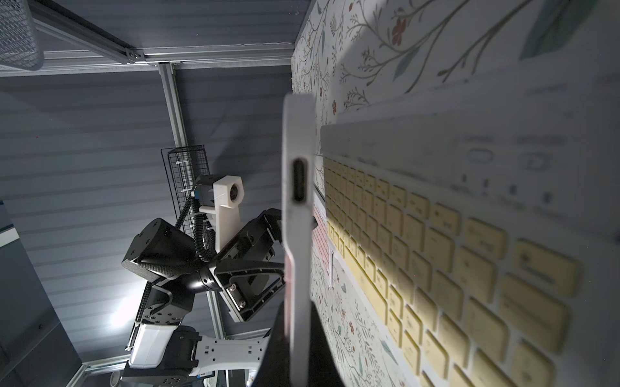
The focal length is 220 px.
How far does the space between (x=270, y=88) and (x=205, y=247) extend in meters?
0.548

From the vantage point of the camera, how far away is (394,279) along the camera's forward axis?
5.26 inches

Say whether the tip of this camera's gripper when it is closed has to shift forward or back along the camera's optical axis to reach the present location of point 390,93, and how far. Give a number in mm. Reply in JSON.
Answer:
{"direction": "forward", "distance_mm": 60}

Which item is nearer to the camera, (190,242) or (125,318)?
(190,242)

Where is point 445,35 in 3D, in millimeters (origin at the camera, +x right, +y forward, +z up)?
(70, 105, 69)

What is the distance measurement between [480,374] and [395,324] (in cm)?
6.1

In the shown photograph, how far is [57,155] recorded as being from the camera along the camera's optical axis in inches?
25.74

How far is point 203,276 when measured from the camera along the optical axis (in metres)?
0.285

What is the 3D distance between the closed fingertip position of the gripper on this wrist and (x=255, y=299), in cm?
15.6

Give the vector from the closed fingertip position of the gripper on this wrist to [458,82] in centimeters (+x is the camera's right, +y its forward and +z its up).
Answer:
(7.1, 0.3, 9.6)

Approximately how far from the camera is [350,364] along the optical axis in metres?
0.337

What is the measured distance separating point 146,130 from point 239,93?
12.00 inches

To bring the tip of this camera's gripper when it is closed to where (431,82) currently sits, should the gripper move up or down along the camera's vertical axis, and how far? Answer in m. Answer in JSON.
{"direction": "up", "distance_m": 0.105}

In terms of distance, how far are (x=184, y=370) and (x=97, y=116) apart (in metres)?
0.689

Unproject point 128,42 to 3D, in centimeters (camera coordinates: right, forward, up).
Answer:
(-42.0, 53.2, 33.8)

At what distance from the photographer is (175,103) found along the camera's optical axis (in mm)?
649

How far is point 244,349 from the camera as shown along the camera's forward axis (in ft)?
1.857

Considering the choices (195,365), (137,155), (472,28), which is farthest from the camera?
(137,155)

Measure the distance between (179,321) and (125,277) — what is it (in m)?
0.659

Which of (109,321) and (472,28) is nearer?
(472,28)

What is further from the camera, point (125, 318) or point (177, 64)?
point (125, 318)

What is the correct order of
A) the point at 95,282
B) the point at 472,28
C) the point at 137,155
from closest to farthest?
the point at 472,28
the point at 137,155
the point at 95,282

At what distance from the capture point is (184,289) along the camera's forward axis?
0.995 ft

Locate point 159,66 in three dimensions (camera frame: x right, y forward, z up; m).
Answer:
(-0.399, 0.617, 0.326)

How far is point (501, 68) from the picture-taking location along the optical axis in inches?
3.19

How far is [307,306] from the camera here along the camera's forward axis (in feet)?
0.185

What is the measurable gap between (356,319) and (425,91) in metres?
0.266
